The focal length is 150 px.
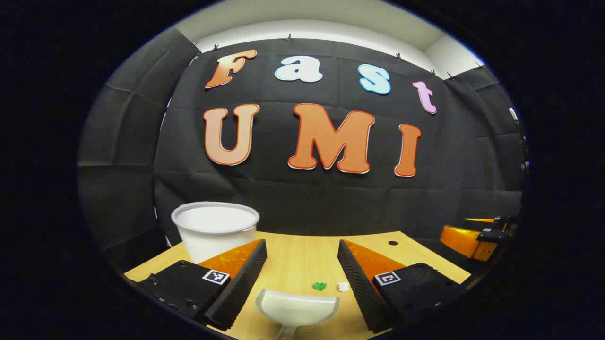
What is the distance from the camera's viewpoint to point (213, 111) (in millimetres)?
625

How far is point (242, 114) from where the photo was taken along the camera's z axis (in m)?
0.63

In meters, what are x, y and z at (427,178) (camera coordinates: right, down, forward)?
(0.770, 0.051, 0.678)

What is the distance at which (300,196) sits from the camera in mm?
663

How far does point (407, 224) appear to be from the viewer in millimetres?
681

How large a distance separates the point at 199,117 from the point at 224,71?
0.38 meters

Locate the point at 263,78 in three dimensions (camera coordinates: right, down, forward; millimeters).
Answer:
(-205, -558, 631)

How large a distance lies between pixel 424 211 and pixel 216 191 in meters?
1.22

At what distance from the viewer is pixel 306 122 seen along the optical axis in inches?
24.84

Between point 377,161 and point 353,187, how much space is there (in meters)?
0.19

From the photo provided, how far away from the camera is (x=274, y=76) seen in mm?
631

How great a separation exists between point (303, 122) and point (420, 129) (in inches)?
28.30

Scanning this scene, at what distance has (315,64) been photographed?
0.63 m

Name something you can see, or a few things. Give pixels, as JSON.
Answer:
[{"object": "wooden desktop", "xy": [302, 257]}, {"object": "white garbage bin", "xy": [215, 228]}, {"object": "small green scrap", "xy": [320, 286]}, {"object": "small white scrap", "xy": [343, 286]}, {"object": "pale dustpan", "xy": [298, 307]}]

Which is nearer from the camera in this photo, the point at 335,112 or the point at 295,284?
the point at 295,284

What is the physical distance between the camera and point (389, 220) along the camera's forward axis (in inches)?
26.64
